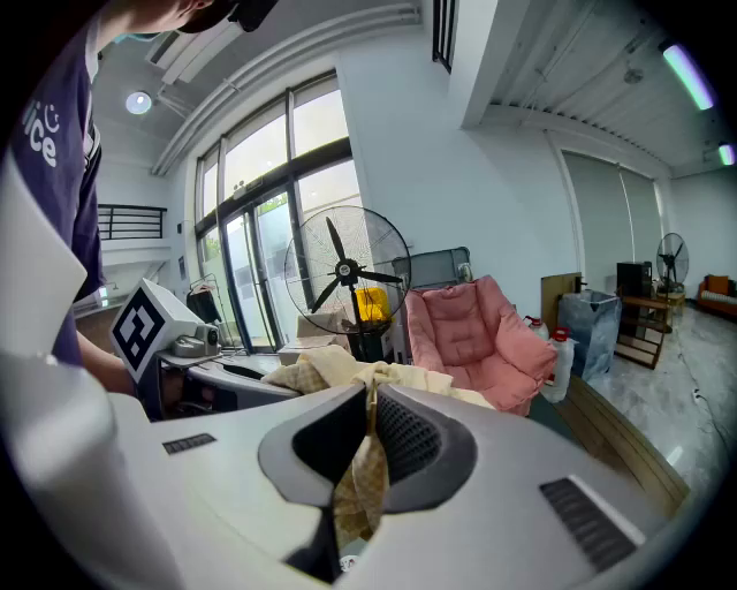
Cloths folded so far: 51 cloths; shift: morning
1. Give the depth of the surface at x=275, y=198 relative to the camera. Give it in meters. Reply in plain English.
The camera is separated from the surface at x=275, y=198 by 2.15 m.
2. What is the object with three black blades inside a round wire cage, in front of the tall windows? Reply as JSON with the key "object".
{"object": "fan"}
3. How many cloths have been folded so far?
So far, 51 cloths have been folded.
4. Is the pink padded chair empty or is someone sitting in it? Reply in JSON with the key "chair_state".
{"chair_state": "empty"}
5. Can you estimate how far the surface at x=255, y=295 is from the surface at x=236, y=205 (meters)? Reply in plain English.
In the real scene, the surface at x=236, y=205 and the surface at x=255, y=295 are separated by 1.52 m, point to point.
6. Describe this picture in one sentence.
A gripper holds a piece of checked, cream-coloured cloth in a white-walled room with a large fan, a pink padded chair, tall windows and a person in a dark purple shirt at the left.
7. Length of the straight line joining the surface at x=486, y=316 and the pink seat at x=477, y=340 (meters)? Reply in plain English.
The estimated distance from the pink seat at x=477, y=340 to the surface at x=486, y=316 is 0.17 m.
